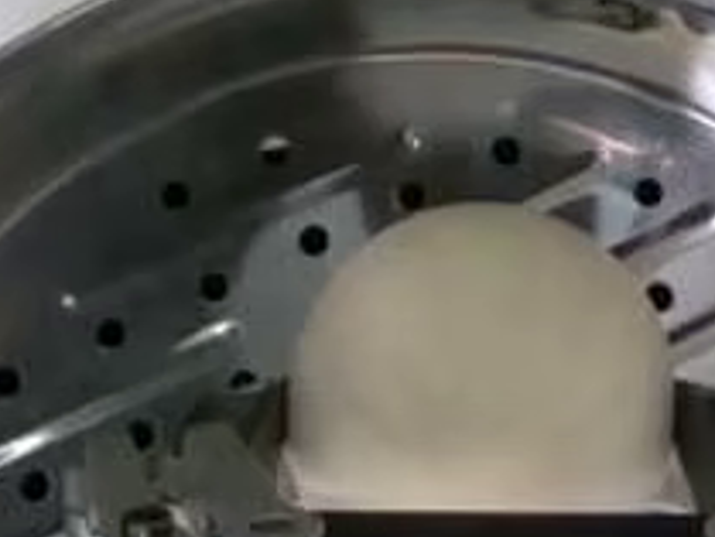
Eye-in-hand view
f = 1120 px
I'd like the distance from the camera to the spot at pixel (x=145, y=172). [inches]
10.1 inches
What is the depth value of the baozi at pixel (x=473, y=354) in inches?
8.8 inches
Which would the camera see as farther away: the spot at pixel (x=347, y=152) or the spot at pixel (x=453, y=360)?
The spot at pixel (x=347, y=152)
